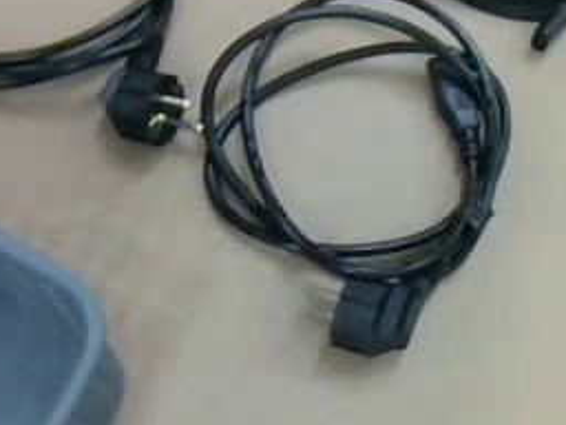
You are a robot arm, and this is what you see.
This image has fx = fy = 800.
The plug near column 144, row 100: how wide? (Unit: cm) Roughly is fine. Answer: Approx. 4 centimeters.
